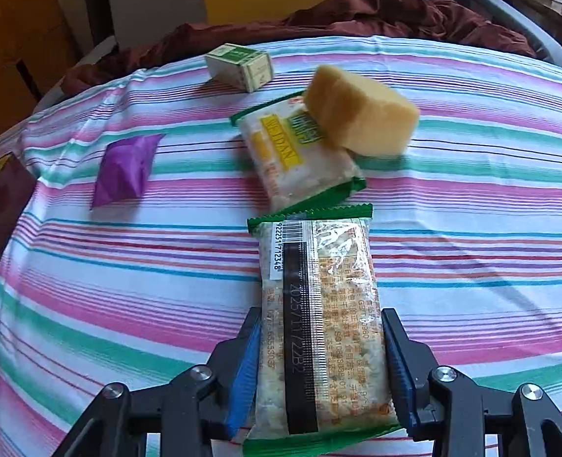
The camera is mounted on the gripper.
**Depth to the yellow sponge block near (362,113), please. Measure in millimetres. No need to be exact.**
149

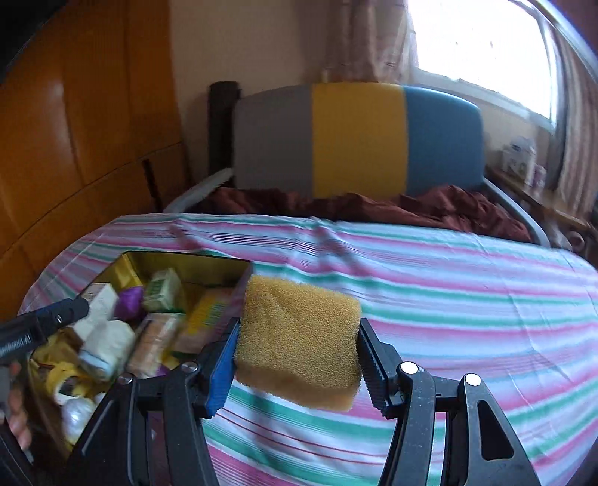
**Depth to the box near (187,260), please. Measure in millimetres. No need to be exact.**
286

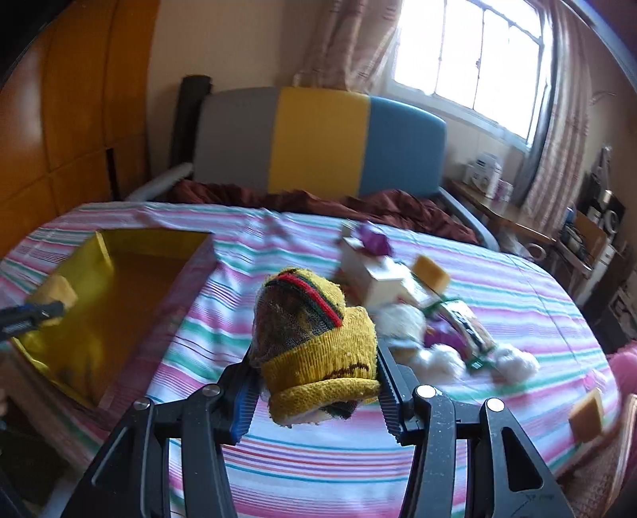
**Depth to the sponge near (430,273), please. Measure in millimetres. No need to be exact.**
347

